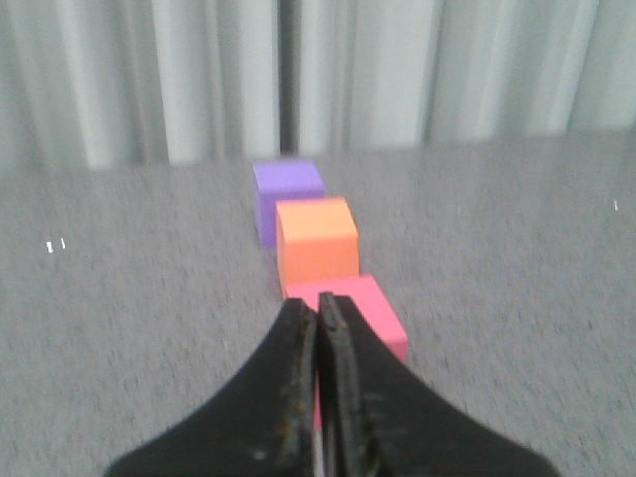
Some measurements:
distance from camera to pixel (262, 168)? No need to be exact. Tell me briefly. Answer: Looks like 49 cm.
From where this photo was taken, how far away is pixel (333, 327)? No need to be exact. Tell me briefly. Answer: Maybe 10 cm.
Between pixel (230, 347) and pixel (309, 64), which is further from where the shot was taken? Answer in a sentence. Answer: Pixel (309, 64) is more distant.
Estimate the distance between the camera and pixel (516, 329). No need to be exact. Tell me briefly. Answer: Depth: 39 cm.
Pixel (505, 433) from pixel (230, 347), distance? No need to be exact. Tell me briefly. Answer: Somewhere around 19 cm.
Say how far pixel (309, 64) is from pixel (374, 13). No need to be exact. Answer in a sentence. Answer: My estimate is 11 cm.
